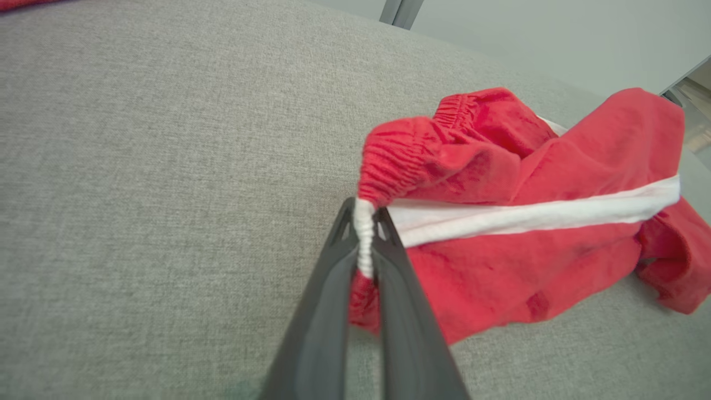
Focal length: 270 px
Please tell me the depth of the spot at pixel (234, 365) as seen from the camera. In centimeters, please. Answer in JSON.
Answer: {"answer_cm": 9.6}
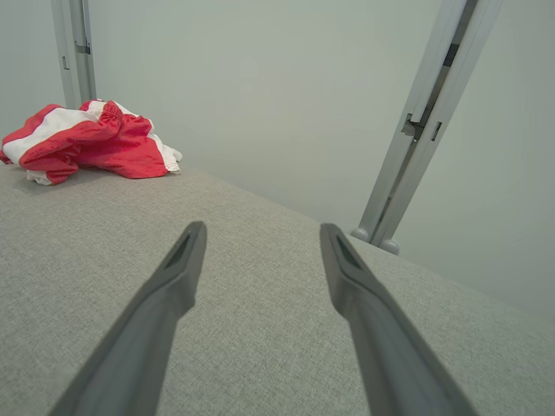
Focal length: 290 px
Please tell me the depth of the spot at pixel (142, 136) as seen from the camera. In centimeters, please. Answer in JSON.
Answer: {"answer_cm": 45.9}
